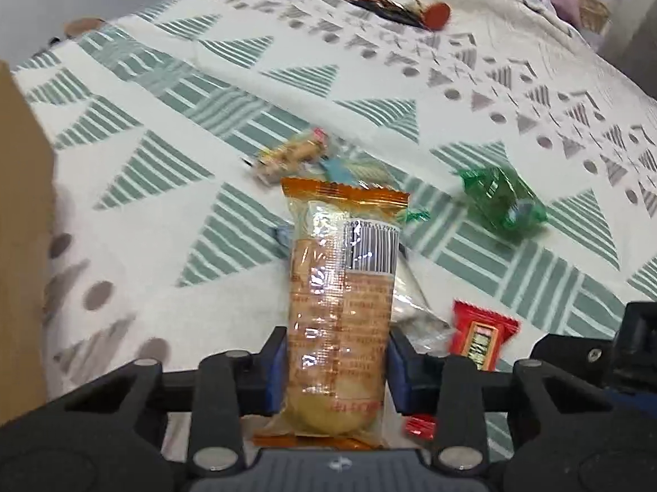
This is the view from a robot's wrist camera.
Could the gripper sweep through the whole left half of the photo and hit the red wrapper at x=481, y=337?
No.

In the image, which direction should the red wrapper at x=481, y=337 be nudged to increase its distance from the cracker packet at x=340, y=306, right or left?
Right.

